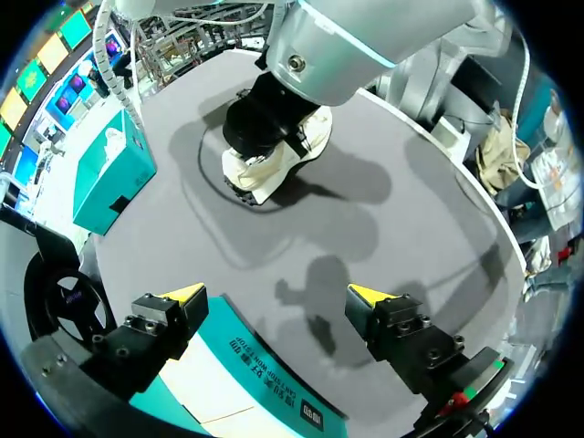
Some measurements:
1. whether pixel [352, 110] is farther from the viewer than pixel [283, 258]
Yes
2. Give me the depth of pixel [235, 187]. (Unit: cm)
34.0
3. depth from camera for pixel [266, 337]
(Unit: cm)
29.2
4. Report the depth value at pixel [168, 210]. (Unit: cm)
40.7
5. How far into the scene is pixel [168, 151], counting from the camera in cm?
48.2
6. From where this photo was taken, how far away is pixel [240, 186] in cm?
32.9
